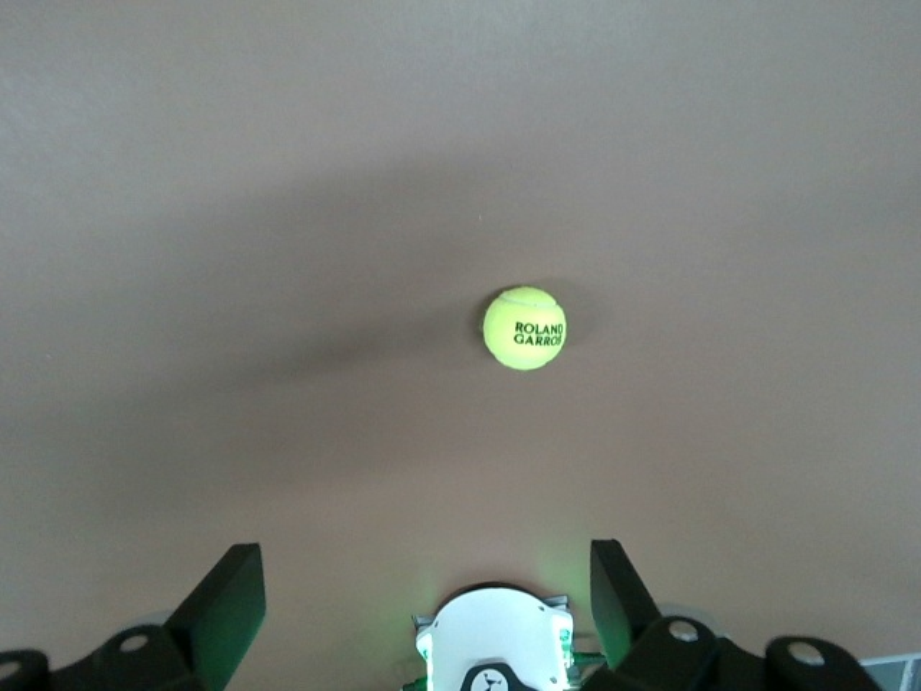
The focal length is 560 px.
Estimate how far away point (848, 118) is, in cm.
42.3
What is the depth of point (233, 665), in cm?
12.8
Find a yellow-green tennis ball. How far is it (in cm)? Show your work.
Position in the image: (523, 323)
Edges: (495, 357), (553, 299)
Apparent size = sqrt((553 - 495)^2 + (357 - 299)^2) = 82 px
Actual size ≈ 6.6 cm
Depth = focal length * actual size / apparent size = 560 * 6.6 / 82 = 45.1 cm
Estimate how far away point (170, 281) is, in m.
0.47
